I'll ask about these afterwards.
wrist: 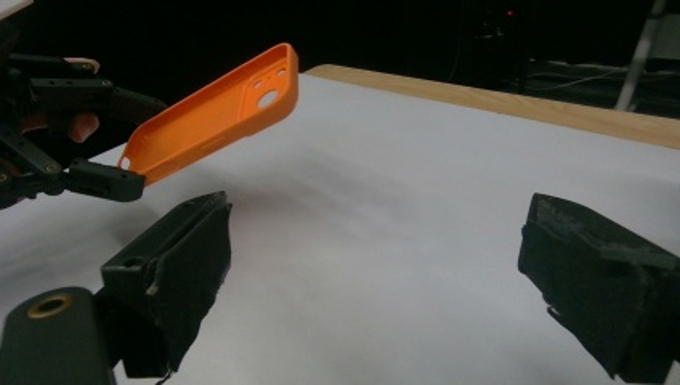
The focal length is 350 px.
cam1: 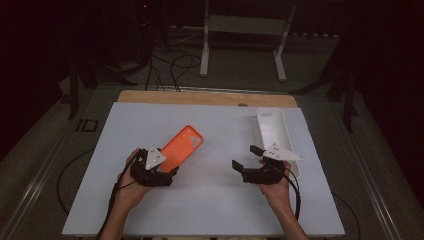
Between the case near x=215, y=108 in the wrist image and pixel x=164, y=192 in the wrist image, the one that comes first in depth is the case near x=215, y=108 in the wrist image.
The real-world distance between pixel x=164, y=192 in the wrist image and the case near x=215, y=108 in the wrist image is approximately 16.1cm.
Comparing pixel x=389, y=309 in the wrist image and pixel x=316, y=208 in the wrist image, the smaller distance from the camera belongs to pixel x=389, y=309 in the wrist image.
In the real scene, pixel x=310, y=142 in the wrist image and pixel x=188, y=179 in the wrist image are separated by 14.2cm, point to point.
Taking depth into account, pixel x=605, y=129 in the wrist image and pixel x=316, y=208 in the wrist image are 31.7cm apart.
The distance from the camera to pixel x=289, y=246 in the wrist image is 27.9cm.
